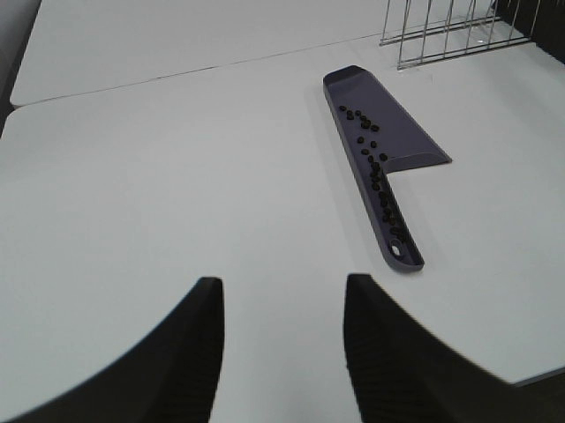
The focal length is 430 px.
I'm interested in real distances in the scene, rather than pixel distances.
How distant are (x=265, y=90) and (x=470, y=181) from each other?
0.981 ft

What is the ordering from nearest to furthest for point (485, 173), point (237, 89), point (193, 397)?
point (193, 397), point (485, 173), point (237, 89)

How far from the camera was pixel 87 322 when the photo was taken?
1.300ft

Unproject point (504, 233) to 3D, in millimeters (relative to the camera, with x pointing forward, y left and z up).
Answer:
(425, -216, -39)

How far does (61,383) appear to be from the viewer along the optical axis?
36.1 centimetres

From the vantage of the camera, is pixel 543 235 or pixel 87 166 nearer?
pixel 543 235

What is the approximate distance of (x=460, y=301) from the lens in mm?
380

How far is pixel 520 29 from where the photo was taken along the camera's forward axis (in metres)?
0.663

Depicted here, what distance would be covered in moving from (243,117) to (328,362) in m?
0.340

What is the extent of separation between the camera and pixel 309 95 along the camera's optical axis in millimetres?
601

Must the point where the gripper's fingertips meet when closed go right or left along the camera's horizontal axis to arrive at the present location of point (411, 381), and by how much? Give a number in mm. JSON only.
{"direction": "right", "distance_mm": 21}

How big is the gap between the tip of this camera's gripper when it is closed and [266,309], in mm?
279

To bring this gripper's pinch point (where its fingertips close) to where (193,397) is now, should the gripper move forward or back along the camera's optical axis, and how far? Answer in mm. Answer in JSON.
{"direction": "back", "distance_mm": 36}

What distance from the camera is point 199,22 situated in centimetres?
76.7

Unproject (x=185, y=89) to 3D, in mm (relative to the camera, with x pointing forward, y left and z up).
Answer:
(634, 138, 150)

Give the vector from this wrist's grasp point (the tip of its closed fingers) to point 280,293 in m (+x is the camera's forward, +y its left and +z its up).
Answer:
(0.279, 0.001, -0.061)

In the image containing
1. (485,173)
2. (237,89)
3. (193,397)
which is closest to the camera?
(193,397)

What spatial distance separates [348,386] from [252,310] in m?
0.103

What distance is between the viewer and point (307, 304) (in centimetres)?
39.0

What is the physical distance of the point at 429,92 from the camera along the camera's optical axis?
0.584m

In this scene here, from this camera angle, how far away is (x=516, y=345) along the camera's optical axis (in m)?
0.351

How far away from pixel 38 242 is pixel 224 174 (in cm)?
20.9

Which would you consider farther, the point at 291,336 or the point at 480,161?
the point at 480,161

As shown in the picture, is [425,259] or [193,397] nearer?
[193,397]

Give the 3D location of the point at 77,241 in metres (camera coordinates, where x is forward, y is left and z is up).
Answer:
(0.460, 0.214, -0.052)

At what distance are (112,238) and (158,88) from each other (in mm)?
270

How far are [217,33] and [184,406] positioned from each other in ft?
2.408
